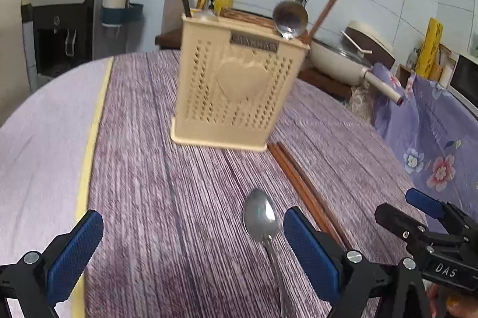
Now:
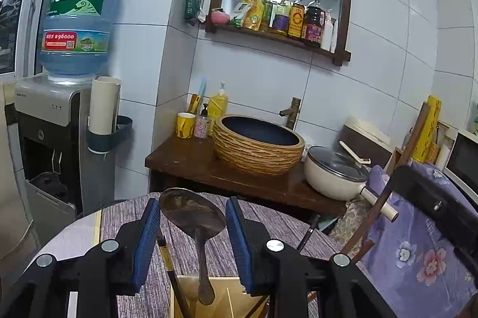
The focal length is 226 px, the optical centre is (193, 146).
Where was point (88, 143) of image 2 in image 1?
[102, 20]
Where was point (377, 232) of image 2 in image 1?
[384, 121]
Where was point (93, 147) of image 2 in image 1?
[107, 22]
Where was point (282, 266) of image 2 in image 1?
on the gripper
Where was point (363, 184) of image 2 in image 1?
[366, 68]
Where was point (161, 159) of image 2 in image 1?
[171, 37]
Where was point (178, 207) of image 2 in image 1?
moved
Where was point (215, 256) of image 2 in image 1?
hidden
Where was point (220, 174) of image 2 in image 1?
hidden
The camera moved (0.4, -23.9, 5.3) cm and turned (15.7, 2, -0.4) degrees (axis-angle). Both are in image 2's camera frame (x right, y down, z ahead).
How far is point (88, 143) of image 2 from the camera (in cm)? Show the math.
In image 1: (102, 20)
Lens distortion: too large to triangulate
Estimated depth ≈ 67.4 cm
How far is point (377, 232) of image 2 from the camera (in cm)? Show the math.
In image 1: (384, 121)
Lens distortion: too large to triangulate
Estimated depth ≈ 58.3 cm
